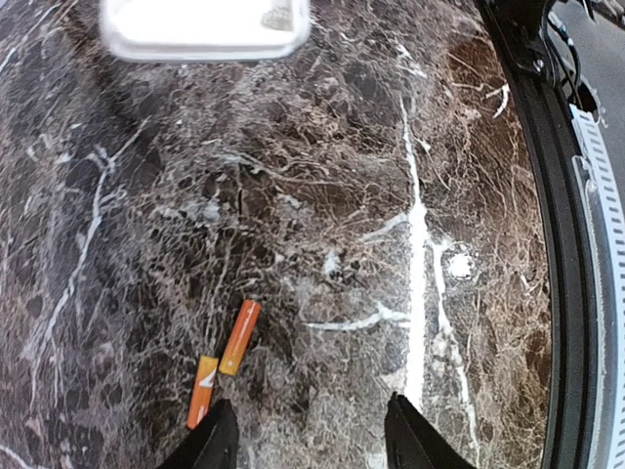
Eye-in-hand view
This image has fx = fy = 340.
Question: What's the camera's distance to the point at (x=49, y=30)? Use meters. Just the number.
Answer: 0.261

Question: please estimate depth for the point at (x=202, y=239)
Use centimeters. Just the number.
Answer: 19.9

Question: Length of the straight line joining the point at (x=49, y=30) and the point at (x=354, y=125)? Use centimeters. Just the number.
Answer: 37.3

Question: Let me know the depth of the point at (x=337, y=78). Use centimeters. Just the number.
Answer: 24.4

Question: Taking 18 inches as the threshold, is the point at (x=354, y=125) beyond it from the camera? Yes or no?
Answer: No

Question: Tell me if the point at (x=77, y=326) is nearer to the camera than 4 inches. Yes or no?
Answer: No

